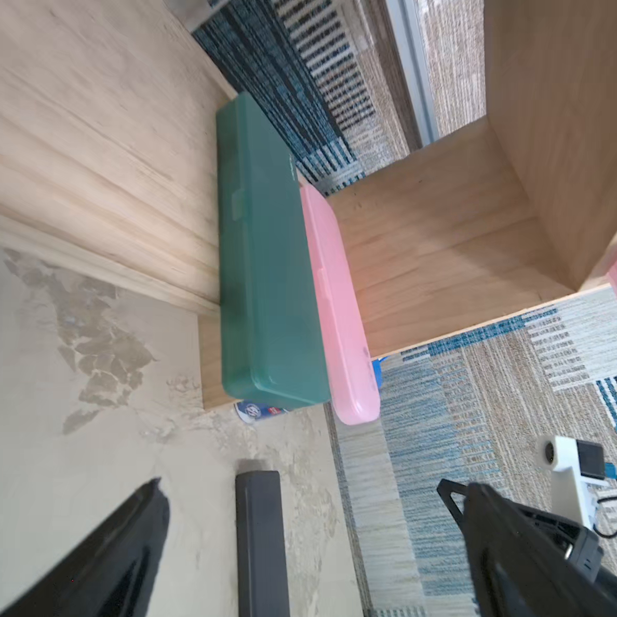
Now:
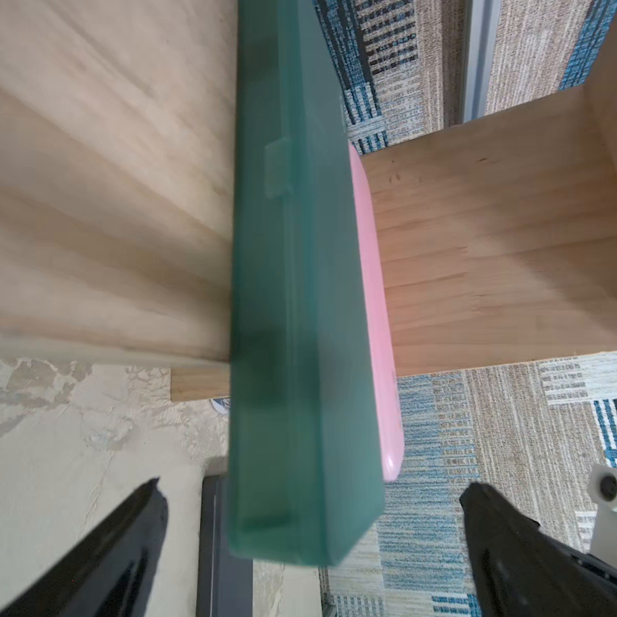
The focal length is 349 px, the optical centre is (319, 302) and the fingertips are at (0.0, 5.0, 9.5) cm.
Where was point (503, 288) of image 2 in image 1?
[446, 274]
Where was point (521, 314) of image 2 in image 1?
[461, 291]
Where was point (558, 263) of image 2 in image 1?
[484, 248]
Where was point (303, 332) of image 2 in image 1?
[253, 283]
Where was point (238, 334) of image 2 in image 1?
[223, 291]
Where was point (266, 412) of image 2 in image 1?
[235, 324]
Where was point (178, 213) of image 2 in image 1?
[189, 233]
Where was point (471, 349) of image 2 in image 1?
[427, 324]
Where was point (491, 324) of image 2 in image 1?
[439, 303]
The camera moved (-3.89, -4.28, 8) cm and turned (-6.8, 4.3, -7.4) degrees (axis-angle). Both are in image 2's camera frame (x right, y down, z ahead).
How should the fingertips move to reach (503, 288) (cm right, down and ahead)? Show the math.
In image 1: (446, 274)
Lens distortion: small
Corrected for the turn = (446, 274) rotated by (6.8, -4.3, 7.4) degrees = (424, 248)
Parallax in x = 424 - 503 = -79 px
Pixels from centre = 424 - 319 = 105 px
Depth = (focal length * move right - pixels from centre * move ahead) / parallax = (349 * (-3.89) - 105 * 8) / (-79) = (-1357.61 - 840) / (-79) = -2197.61 / (-79) = 27.8 cm
Right of the camera = (x - centre x) * depth / focal length = (503 - 319) * 27.8 / 349 = 14.7 cm
Down from the camera = (y - centre y) * depth / focal length = (288 - 302) * 27.8 / 349 = -1.1 cm
Offset = (right, down, depth) - fingertips = (14.7, -1.1, 27.8) - (0.0, 5.0, 9.5) = (14.7, -6.1, 18.3) cm
If I closed now, would that point be between the fingertips? no
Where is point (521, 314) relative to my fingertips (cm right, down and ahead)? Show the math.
In image 1: (461, 291)
Lens distortion: small
Corrected for the turn = (461, 291) rotated by (6.8, -4.3, 7.4) degrees = (435, 267)
Parallax in x = 435 - 521 = -86 px
Pixels from centre = 435 - 319 = 116 px
Depth = (focal length * move right - pixels from centre * move ahead) / parallax = (349 * (-3.89) - 116 * 8) / (-86) = (-1357.61 - 928) / (-86) = -2285.61 / (-86) = 26.6 cm
Right of the camera ~ 15.5 cm
Down from the camera ~ 0.8 cm
Offset = (right, down, depth) - fingertips = (15.5, 0.8, 26.6) - (0.0, 5.0, 9.5) = (15.5, -4.2, 17.1) cm
If I closed now, would that point be between the fingertips? no
